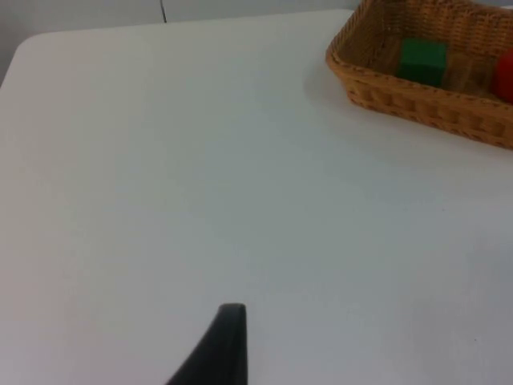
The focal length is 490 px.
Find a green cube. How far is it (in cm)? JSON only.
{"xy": [422, 56], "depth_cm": 55.2}
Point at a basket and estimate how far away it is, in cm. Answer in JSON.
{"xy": [362, 55], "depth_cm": 62.1}
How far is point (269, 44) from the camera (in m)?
0.69
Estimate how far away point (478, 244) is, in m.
0.47
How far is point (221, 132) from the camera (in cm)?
58.0
